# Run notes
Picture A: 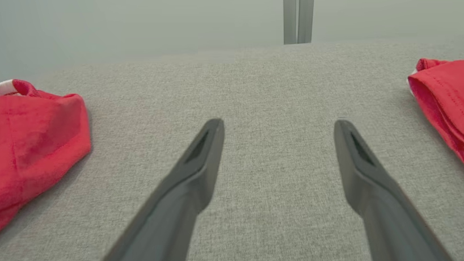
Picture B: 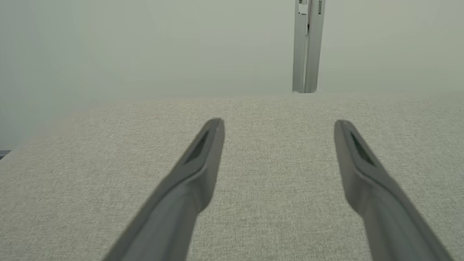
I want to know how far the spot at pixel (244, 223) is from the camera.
Roughly 261 mm from the viewpoint.
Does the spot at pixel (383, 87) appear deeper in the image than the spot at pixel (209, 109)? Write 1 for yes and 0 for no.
1
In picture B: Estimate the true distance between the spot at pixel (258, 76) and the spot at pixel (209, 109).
Looks like 387 mm.
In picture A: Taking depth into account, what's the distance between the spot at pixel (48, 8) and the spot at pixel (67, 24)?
Around 49 mm, point to point.
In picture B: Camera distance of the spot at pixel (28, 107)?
It's 895 mm away.
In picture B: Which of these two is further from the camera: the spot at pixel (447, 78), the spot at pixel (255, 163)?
The spot at pixel (447, 78) is the farther one.
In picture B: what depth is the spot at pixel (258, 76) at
Depth: 810 mm.
